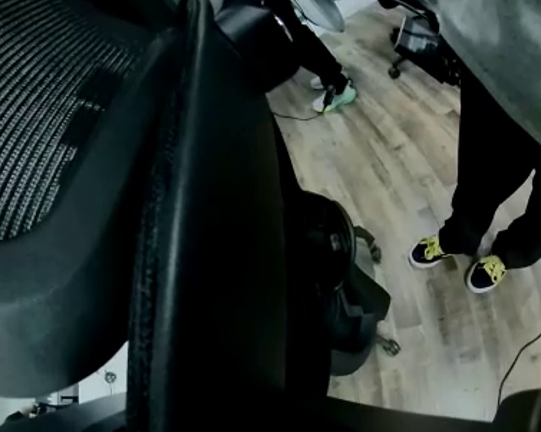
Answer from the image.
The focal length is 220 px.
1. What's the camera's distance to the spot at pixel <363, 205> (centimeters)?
108.7
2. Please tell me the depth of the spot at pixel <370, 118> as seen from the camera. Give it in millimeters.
1231
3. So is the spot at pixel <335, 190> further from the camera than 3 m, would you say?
no
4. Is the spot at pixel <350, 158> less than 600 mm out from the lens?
no
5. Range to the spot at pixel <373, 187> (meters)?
1.091
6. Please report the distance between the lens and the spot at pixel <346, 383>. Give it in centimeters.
78.1
